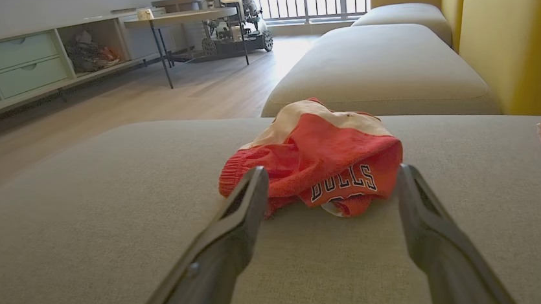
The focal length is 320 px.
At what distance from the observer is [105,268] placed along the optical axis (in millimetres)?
314

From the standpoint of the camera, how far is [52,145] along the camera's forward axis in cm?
178.0

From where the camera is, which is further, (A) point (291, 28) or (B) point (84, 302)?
(A) point (291, 28)

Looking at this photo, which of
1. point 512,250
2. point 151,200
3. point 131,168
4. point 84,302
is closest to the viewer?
point 512,250

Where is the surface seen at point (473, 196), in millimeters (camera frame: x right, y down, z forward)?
(194, 43, 280)

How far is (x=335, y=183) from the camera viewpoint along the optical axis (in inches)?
10.88

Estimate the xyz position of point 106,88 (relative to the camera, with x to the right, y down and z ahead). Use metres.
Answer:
(-1.254, -0.492, 2.703)

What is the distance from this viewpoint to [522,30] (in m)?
0.568

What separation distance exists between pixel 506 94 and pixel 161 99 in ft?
6.611

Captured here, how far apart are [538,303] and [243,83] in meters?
2.284

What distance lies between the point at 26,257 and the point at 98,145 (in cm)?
28.6

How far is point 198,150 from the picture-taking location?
0.484 metres

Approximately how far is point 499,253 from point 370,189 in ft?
0.371

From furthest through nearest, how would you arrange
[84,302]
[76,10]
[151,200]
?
1. [76,10]
2. [151,200]
3. [84,302]

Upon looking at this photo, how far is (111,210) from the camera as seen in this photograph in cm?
38.8

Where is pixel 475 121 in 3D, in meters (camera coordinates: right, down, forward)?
(0.297, -0.044, 0.422)

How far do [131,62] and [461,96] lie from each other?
265.0 cm

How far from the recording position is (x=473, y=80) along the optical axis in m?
0.696

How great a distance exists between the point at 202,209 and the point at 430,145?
28.0 centimetres

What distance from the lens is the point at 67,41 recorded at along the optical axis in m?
2.622

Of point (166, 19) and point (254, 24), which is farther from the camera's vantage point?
point (254, 24)

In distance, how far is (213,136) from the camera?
0.525 m
